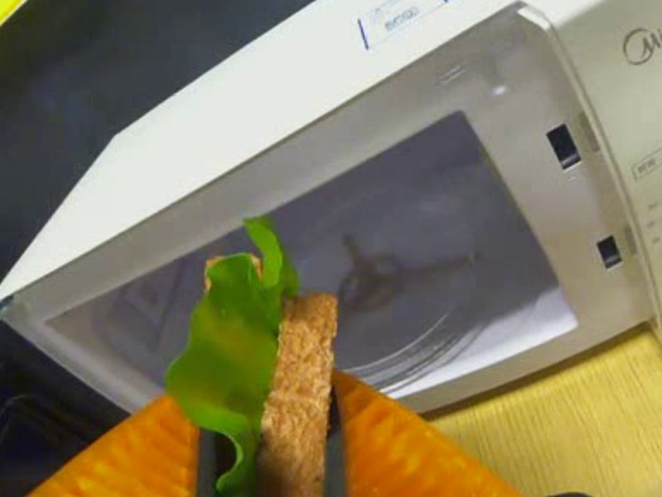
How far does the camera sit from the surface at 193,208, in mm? That's 212 mm.
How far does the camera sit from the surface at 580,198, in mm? That's 218 mm.
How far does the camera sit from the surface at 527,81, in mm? That's 184 mm.
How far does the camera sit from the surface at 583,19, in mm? That's 154 mm.
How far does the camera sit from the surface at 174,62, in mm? That's 481 mm.
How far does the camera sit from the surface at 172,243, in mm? That's 224 mm.
